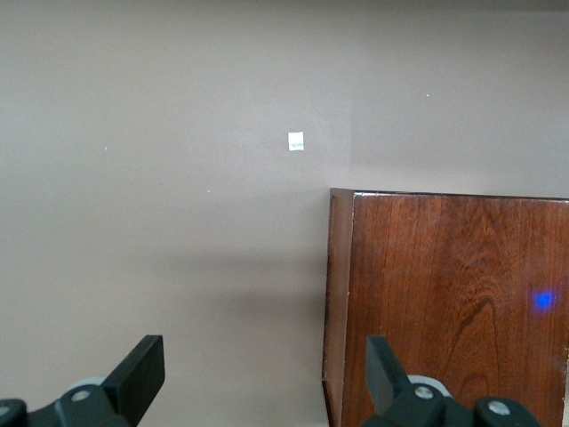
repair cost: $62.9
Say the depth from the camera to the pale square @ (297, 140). Its depth is about 56.6cm.
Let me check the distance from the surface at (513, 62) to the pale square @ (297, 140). Roughly 37.4cm in a straight line.
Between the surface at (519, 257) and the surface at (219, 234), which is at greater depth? The surface at (219, 234) is further away.
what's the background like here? it's a plain, greyish surface with a few tiny light specks.
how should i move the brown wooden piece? grip it firmly and avoid scraping its edges
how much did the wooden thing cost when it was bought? i can't tell its price from a photo.
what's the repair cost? $62.9
